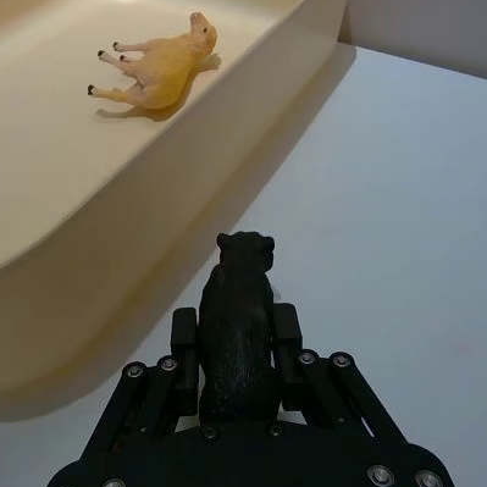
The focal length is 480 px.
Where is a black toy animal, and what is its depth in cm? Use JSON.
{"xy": [237, 289], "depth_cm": 16.2}
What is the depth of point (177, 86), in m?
0.304
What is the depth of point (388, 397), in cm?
18.7
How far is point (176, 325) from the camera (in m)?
0.161
